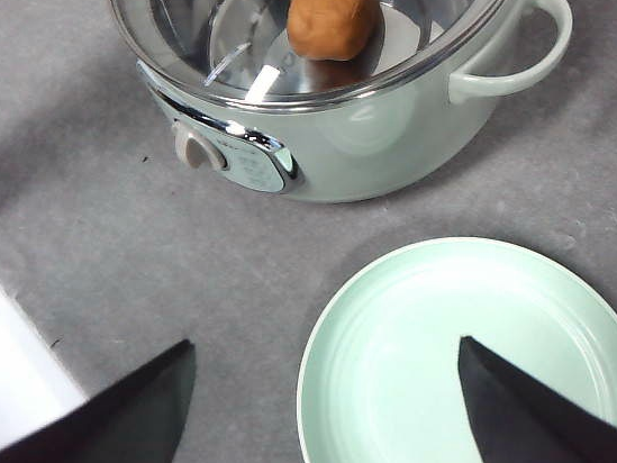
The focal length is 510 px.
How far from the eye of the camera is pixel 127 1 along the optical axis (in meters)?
0.305

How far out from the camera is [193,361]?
0.423 ft

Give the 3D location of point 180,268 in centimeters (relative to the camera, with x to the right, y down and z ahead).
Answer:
(-9.6, 2.7, 38.6)

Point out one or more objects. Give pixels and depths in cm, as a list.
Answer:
- orange-brown oval potato (333, 11): 31.3 cm

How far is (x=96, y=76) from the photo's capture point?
1.528ft

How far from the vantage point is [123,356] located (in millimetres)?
372

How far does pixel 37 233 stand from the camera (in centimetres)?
42.3

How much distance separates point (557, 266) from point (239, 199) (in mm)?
228

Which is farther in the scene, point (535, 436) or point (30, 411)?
point (30, 411)

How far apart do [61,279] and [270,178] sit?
0.208 metres

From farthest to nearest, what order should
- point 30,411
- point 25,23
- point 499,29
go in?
point 25,23
point 30,411
point 499,29

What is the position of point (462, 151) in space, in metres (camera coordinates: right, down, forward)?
(0.113, -0.059, 0.369)

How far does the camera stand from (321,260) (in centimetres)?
36.4

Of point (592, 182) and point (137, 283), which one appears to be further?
point (137, 283)

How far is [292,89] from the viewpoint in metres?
0.377

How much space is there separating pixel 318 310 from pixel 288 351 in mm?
34

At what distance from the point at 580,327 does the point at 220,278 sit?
242mm

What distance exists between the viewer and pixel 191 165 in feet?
1.025
